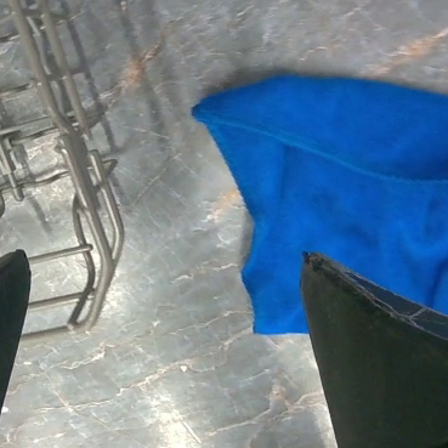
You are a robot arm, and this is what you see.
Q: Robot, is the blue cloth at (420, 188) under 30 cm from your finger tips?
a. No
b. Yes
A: b
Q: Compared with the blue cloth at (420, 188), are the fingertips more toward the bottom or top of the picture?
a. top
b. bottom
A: b
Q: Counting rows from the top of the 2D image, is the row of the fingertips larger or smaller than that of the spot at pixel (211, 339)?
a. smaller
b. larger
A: a
